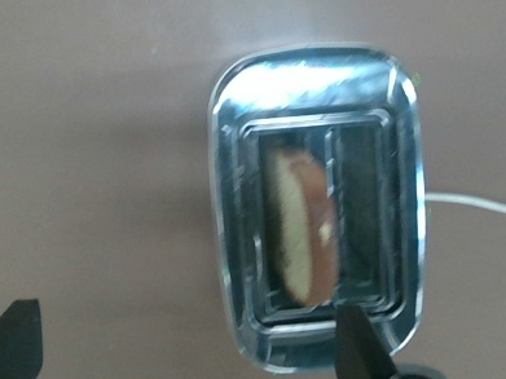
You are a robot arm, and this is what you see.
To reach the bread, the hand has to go right.
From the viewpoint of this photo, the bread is 33 centimetres away.
